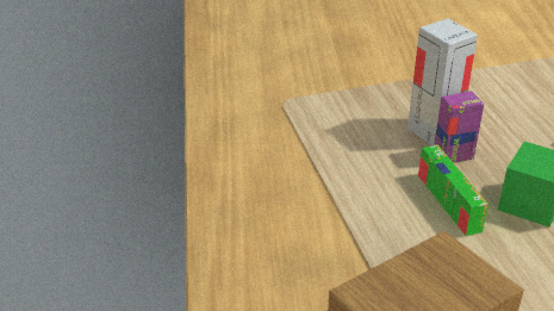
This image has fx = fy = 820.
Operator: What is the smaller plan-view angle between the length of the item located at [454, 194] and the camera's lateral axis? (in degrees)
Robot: 71°
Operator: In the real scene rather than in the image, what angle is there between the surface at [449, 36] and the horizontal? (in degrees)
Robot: 1°
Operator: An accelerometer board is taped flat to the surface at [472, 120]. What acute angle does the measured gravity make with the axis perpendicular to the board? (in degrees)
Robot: 90°
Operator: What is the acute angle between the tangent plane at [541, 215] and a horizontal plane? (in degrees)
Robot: 90°
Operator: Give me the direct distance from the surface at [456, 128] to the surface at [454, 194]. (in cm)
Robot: 8.8 centimeters
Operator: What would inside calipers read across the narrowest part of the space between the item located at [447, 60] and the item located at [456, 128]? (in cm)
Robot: 0.7 centimeters
